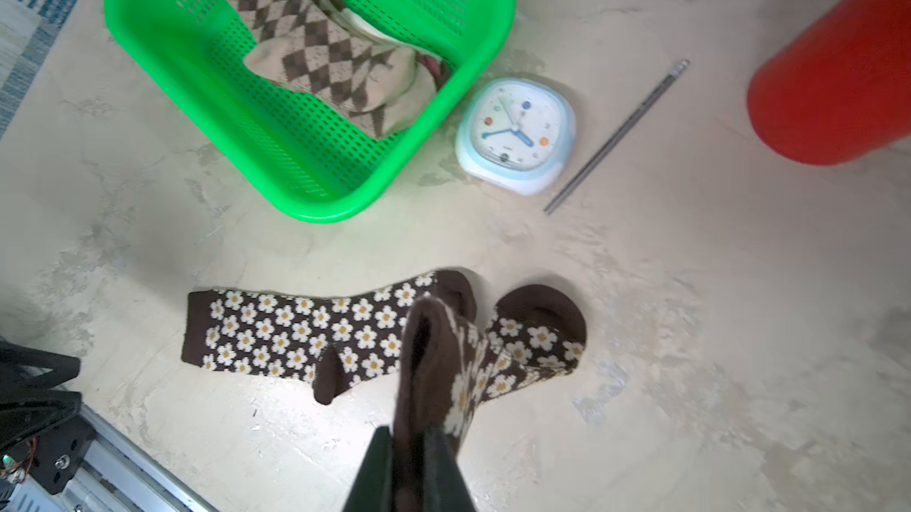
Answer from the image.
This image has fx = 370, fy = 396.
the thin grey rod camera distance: 0.36 metres
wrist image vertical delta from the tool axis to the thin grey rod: up by 0.01 metres
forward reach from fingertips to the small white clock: 0.29 metres
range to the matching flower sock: 0.32 metres
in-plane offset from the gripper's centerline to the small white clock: right by 0.10 metres and up by 0.02 metres
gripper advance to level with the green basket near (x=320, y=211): 0.21 metres
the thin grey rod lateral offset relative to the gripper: right by 0.20 metres
